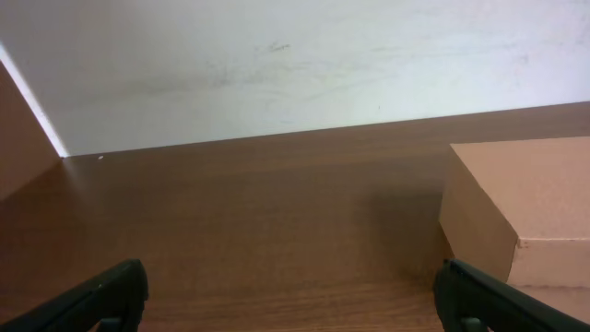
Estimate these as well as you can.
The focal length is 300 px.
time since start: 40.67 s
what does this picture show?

it shows a gripper's view of a mostly empty brown surface with a tan boxy object on the right and a pale wall or panel behind.

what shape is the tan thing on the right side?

it's a boxy block shape with flat sides and straight edges.

How far apart, point to point, are pixel (304, 130) and the white wall at (276, 64) (metres)? Reply in plain English.

Straight line: 0.146 metres.

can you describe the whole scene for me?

there's a dark brown, wood-looking surface with a pale wall or panel behind it. a tan boxy object sits on the right, partly cut off by the edge of the photo. two black gripper fingers poke in from the bottom corners.

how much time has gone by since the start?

it's been 40.67 seconds since the start.

Range to the white wall at (276, 64) (metres)? Reply in plain English.

That's 0.563 metres.

Out of pixel (403, 185) and pixel (396, 98), which is closer in? Reply in plain English.

Going with pixel (403, 185).

